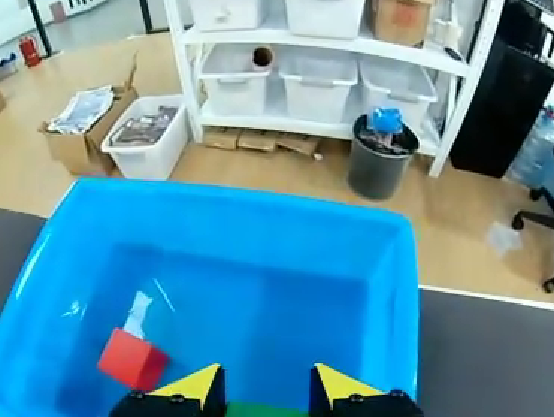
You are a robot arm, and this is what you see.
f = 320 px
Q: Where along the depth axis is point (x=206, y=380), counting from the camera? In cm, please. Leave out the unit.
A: 9.1
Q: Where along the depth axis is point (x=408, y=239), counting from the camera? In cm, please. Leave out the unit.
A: 15.4
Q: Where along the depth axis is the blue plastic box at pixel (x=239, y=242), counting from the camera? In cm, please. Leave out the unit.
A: 20.5
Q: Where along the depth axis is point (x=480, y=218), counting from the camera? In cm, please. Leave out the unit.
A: 117.3
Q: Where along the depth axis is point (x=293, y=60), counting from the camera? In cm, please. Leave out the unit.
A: 122.7
